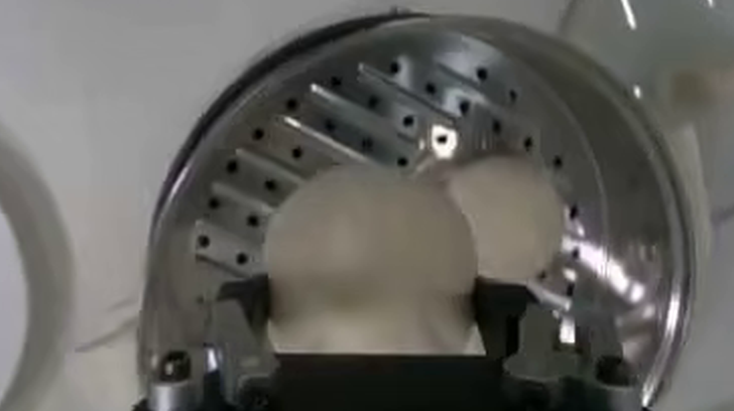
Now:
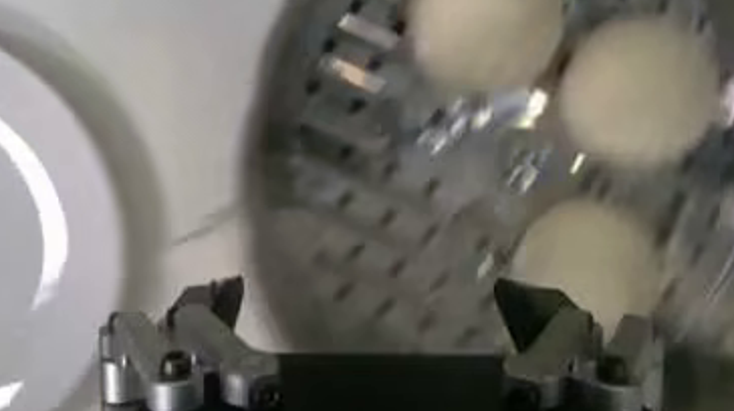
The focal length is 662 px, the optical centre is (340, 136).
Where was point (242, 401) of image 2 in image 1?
on the gripper
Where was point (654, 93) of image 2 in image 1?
[493, 253]
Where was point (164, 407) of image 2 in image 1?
on the gripper
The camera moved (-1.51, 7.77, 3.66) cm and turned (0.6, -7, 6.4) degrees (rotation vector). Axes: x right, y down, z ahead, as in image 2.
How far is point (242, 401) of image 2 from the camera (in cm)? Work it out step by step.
Same point in image 1: it moves with the camera, so can't triangulate
Depth by eye ≈ 14.6 cm
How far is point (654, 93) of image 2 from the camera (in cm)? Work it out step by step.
Same point in image 1: (493, 253)
Lens distortion: small
Without the rotation = (493, 253) rotated by (-0.6, 7, -6.4) degrees = (595, 242)
Disparity in y = 242 - 93 = 149 px
Pixels from centre = 242 - 136 = 106 px
Depth = (focal length * move down - pixels from centre * move ahead) / disparity = (662 * 7.77 - 106 * 3.66) / 149 = (5143.74 - 387.96) / 149 = 4755.78 / 149 = 31.9 cm
